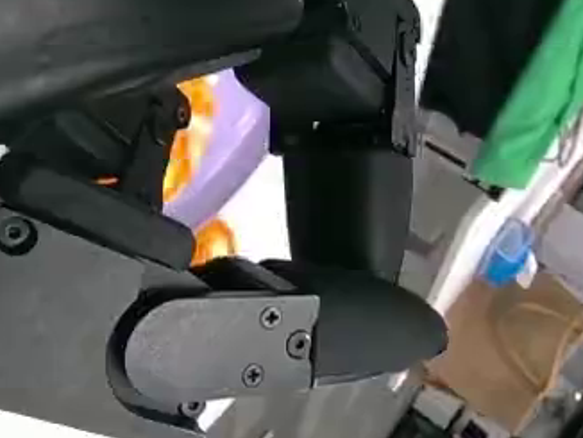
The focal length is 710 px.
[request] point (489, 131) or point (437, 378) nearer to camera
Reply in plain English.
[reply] The nearer one is point (489, 131).
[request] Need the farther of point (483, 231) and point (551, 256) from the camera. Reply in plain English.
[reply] It's point (551, 256).
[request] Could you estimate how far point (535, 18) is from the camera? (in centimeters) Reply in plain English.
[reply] Estimated at 76.3 cm.
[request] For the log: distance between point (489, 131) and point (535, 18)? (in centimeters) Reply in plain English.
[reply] Approximately 16.4 cm.
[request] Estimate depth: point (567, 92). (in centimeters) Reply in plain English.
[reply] Looks like 83.4 cm.
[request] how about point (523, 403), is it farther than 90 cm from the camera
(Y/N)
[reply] Y
